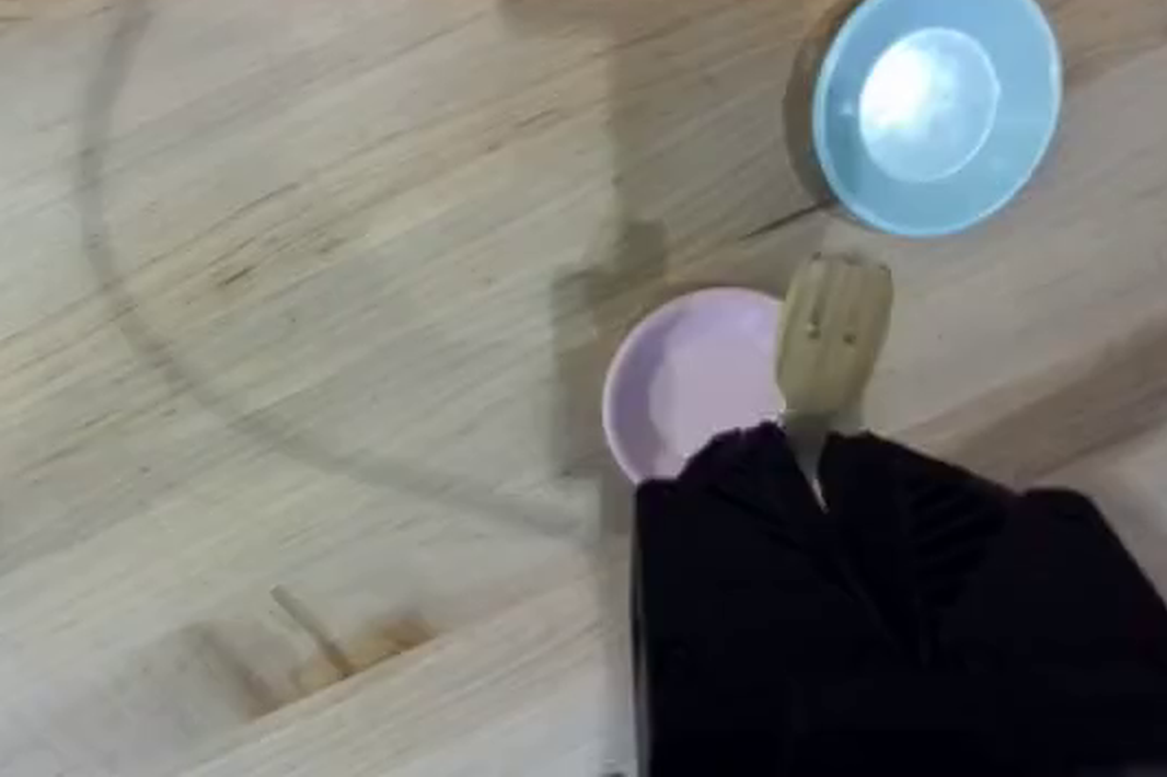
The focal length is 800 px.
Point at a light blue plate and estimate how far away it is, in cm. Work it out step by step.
Location: (938, 97)
Opposite edges: (813, 112), (1058, 112)
Apparent span = 1058 - 813 = 245 px
Physical span ≈ 7.8 cm
Depth = focal length × physical span / apparent span = 800 × 7.8 / 245 = 25.5 cm
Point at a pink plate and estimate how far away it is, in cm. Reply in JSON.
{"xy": [688, 390], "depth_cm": 27.1}
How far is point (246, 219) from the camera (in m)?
0.239
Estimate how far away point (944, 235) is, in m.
0.269
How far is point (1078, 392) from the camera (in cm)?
29.7
